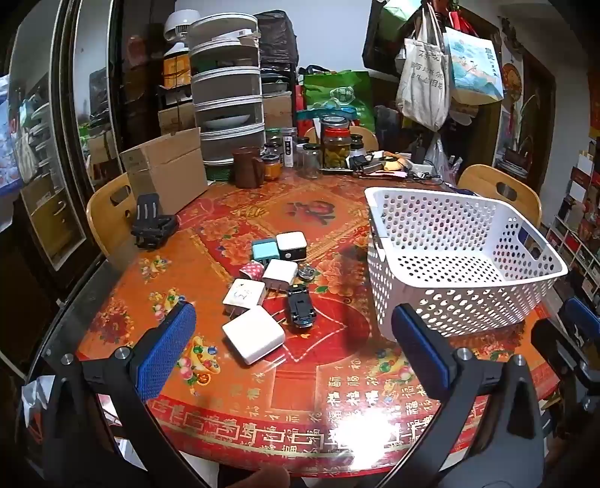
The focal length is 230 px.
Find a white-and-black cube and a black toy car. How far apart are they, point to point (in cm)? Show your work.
White-and-black cube: pixel (291, 245), depth: about 38.1 cm
Black toy car: pixel (300, 306), depth: about 28.4 cm
Gap in the image plane: about 7.5 cm
Depth gap = 38.1 - 28.4 = 9.7 cm
Distance = sqrt(gap in the image plane^2 + depth gap^2) = sqrt(7.5^2 + 9.7^2) = 12.3 cm
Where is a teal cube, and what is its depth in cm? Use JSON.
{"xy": [263, 249], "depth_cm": 37.7}
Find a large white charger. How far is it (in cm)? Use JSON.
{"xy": [253, 333], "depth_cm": 24.1}
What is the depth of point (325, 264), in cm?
38.6
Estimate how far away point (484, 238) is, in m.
0.344
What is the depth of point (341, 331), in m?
0.277
